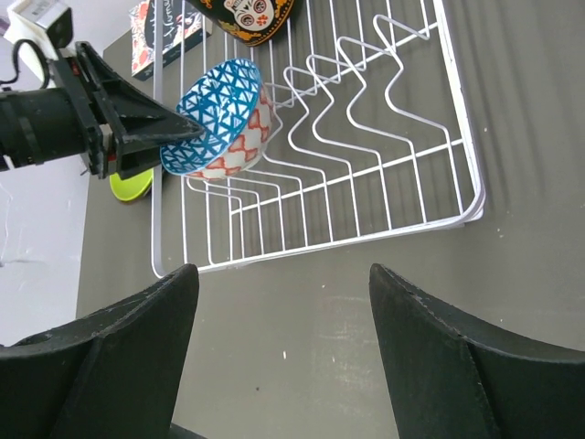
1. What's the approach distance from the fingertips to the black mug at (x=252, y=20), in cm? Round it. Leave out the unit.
36
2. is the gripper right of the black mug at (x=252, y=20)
Yep.
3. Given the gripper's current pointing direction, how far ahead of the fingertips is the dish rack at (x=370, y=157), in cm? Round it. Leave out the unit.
19
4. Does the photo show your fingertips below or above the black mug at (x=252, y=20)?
Below.
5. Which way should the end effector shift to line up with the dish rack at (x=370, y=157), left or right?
right
